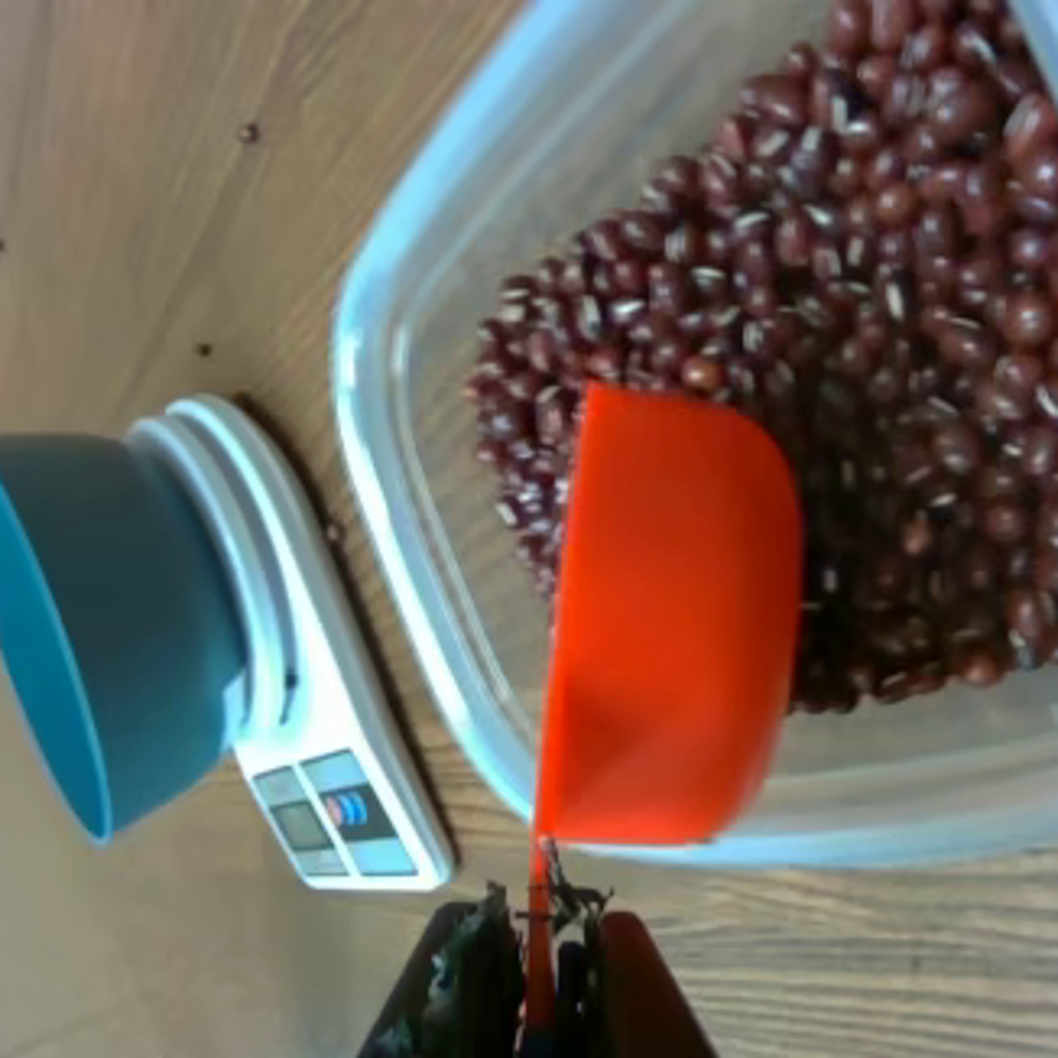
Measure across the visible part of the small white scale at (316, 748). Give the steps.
Real size ≈ 21.3 cm
Edge pixels: (177, 403), (376, 886)
Size in the image = √((376 - 177)² + (886 - 403)²) = 522 px
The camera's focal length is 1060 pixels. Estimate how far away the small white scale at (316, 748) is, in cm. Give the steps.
Distance = focal length × real size / size in the image = 1060 × 21.3 / 522 = 43.3 cm
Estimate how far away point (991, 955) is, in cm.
21.4
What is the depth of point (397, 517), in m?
0.206
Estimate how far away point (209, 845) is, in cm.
70.3
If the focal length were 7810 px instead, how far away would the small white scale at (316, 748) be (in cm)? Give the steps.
Distance = focal length × real size / size in the image = 7810 × 21.3 / 522 = 318.7 cm
